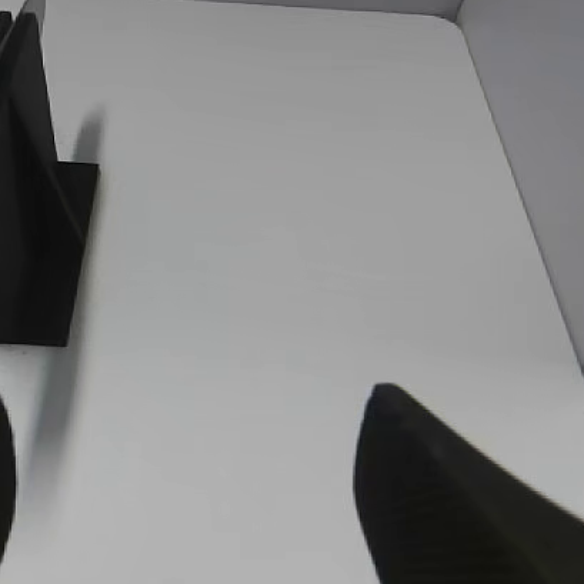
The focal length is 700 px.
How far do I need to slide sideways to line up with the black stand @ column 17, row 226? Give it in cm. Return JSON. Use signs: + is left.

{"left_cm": 9.1}

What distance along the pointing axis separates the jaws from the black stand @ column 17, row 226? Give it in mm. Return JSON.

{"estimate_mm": 275}

